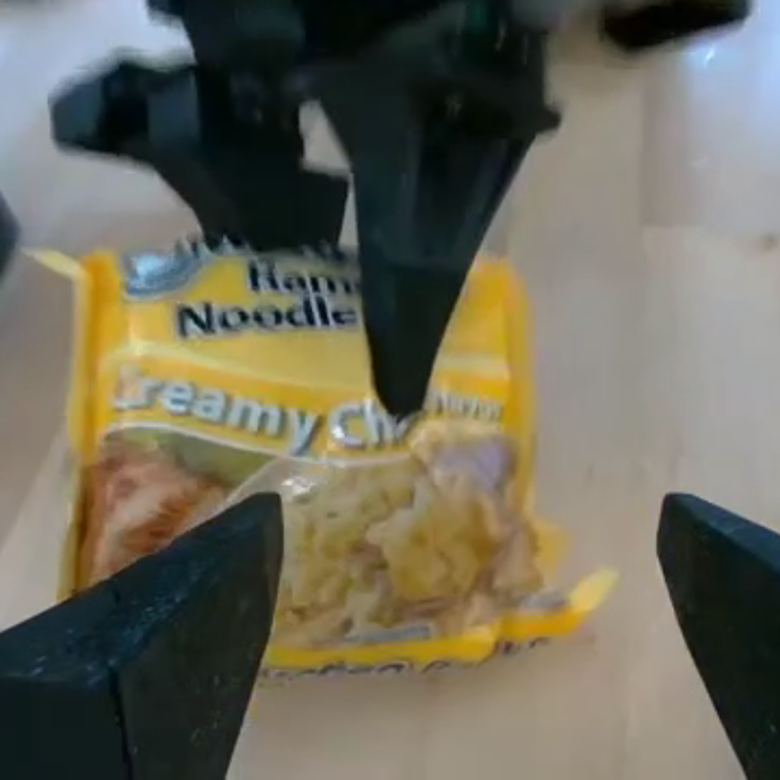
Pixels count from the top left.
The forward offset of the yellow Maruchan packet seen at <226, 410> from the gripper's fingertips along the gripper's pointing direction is 3.5 cm.
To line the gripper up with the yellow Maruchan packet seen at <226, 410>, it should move 4.6 cm to the left and 0.5 cm up.
